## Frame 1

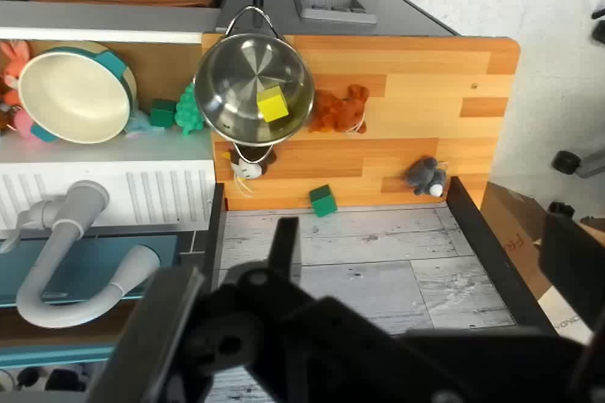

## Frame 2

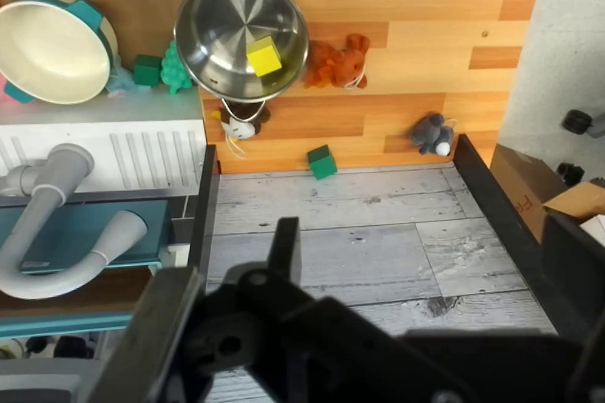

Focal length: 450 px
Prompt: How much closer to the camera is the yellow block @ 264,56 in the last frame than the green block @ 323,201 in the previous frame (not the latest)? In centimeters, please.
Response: 14.5 centimetres

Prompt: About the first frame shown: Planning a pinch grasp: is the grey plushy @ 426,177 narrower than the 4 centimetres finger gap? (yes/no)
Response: no

